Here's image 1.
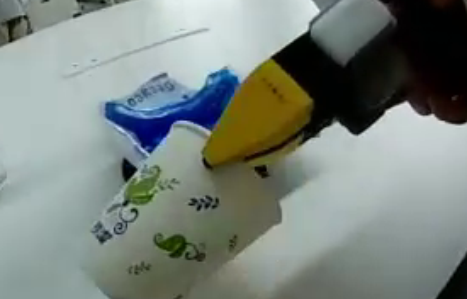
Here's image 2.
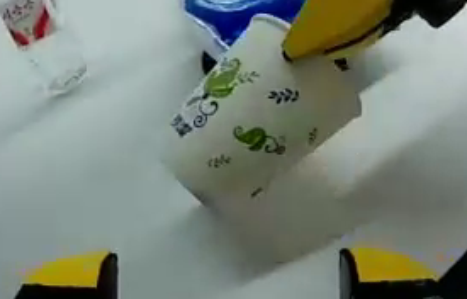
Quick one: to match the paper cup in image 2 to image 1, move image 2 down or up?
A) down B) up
A) down
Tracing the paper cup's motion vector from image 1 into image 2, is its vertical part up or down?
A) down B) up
B) up
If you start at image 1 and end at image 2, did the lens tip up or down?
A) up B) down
B) down
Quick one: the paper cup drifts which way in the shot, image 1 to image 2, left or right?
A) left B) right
B) right
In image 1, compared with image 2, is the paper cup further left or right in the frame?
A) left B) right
A) left
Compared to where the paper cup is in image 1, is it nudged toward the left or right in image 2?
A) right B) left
A) right
